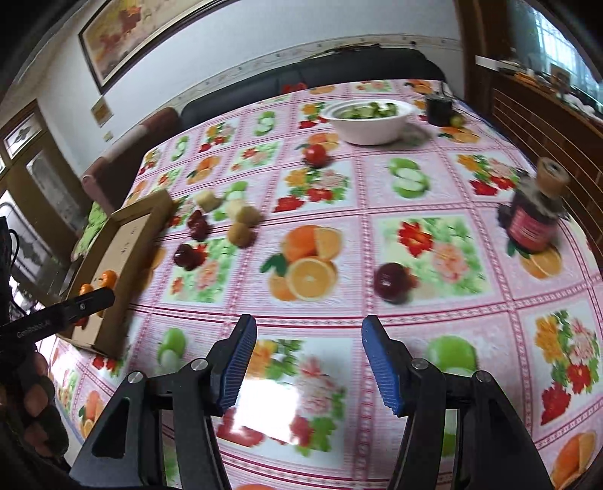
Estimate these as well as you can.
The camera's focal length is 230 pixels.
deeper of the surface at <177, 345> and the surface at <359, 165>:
surface at <359, 165>
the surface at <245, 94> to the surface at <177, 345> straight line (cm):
156
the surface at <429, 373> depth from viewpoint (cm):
7
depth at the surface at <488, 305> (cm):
14
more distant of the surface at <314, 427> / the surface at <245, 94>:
surface at <245, 94>
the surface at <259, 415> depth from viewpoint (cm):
14
